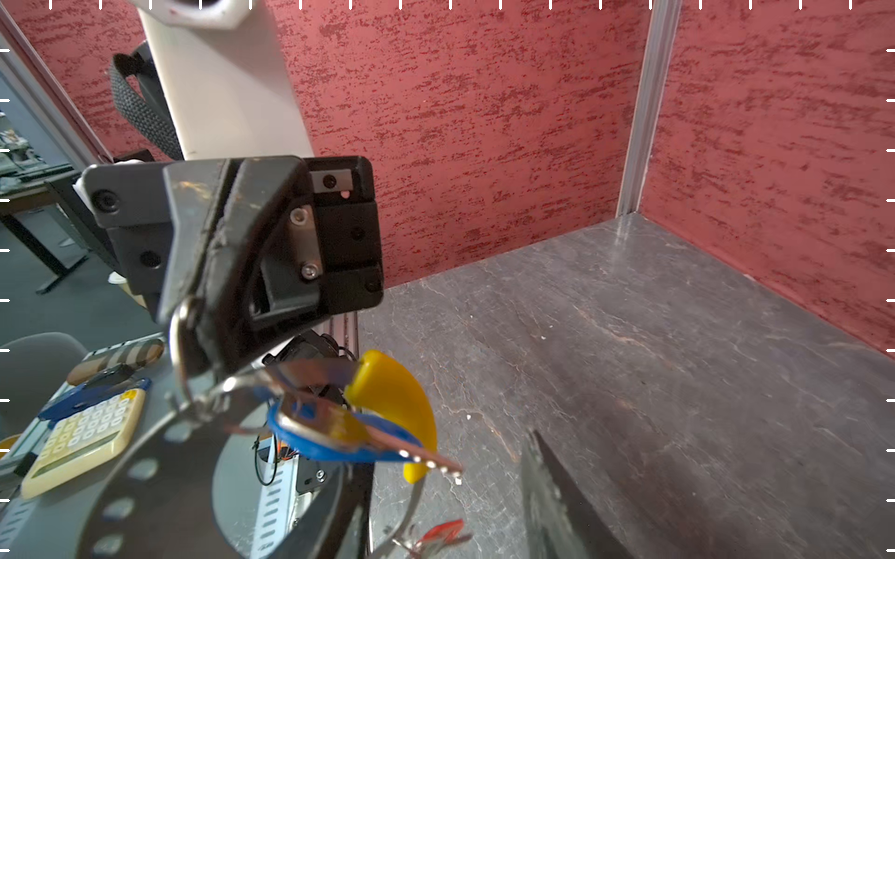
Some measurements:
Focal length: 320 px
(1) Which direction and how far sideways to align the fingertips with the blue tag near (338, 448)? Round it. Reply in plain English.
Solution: Probably 2 cm left.
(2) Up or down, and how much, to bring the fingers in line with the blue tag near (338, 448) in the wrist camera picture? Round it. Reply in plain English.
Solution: About 2 cm up.
